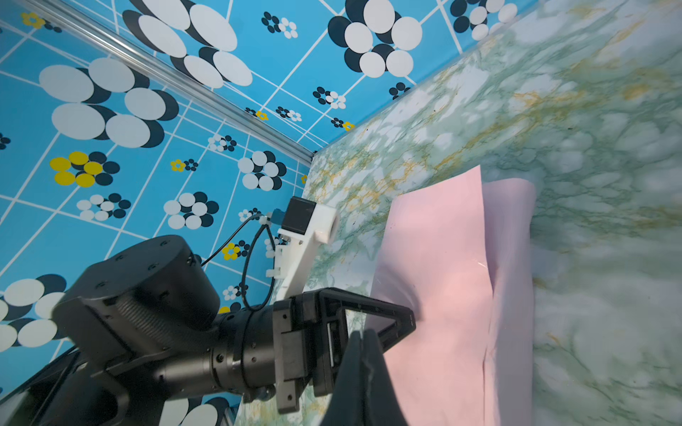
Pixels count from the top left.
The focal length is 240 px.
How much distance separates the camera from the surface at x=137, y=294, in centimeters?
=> ~13.9 centimeters
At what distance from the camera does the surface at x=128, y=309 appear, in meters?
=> ~0.138 meters
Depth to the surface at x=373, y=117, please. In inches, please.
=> ~23.3 inches
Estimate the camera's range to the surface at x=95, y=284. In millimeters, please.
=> ~145 millimeters
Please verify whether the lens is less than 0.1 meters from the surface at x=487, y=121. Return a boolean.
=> false
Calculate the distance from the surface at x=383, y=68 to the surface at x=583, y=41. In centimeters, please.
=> ~32.8 centimeters
